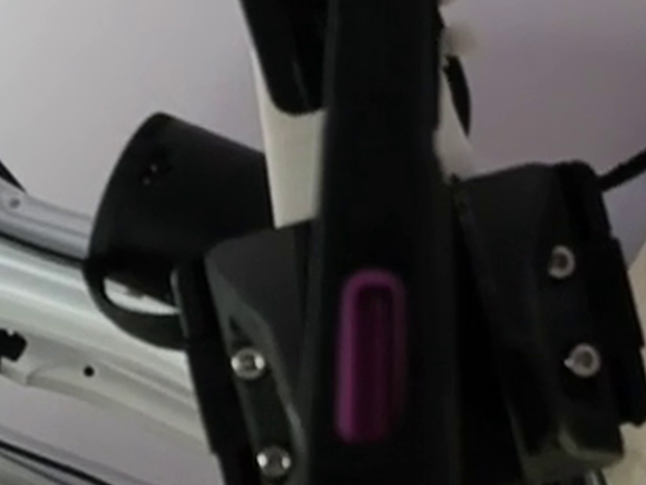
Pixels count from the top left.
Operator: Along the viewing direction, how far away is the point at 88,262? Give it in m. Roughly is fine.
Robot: 0.32
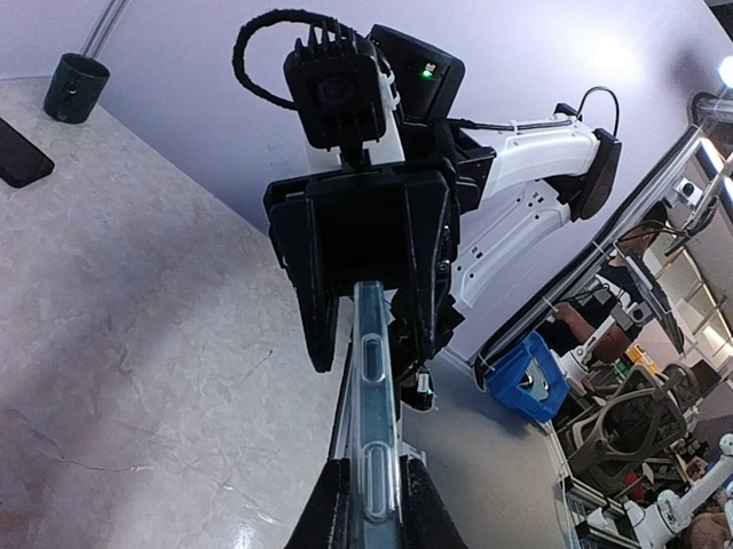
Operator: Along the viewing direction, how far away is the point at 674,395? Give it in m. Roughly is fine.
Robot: 1.62
